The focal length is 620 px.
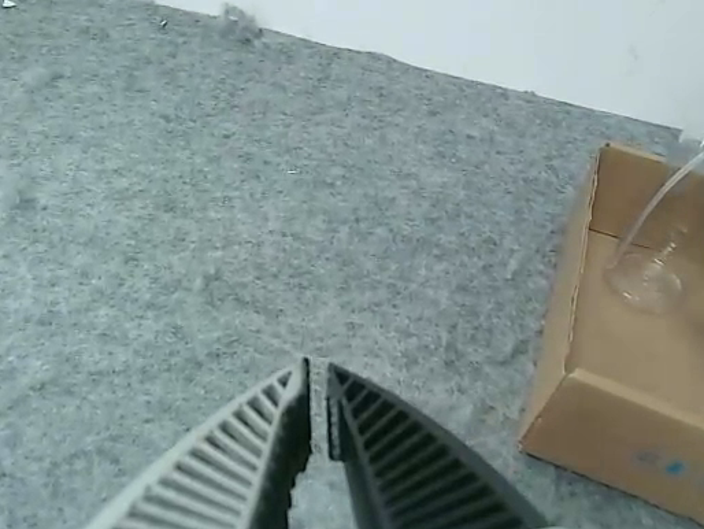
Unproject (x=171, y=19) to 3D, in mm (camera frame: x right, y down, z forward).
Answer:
(-122, -166, 432)

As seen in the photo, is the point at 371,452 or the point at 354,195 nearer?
the point at 371,452

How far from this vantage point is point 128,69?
1.304 ft

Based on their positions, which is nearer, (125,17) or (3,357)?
(3,357)

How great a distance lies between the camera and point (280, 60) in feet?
1.357

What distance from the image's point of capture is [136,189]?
32.1 cm

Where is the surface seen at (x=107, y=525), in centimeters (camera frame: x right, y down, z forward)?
(-3.3, 3.5, 8.4)

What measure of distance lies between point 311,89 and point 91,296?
20.0cm

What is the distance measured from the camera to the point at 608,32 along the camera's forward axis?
1.361ft

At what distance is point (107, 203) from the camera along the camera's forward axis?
31.0cm

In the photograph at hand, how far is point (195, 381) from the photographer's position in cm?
24.7

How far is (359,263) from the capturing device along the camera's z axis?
30.4cm

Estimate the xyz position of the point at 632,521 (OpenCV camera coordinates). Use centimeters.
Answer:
(10.3, 9.4, 22.2)

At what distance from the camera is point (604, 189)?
1.034 ft

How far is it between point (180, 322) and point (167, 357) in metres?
0.018

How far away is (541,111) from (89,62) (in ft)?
0.954

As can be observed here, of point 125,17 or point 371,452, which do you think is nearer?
point 371,452

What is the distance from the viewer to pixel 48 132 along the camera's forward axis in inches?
13.54

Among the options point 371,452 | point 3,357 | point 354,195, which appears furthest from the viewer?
point 354,195

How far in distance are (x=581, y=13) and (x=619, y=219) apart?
167 millimetres

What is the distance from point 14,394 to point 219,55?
264 mm

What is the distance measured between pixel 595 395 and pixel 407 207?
15.9 cm

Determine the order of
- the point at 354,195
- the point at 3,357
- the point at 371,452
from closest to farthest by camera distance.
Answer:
1. the point at 371,452
2. the point at 3,357
3. the point at 354,195
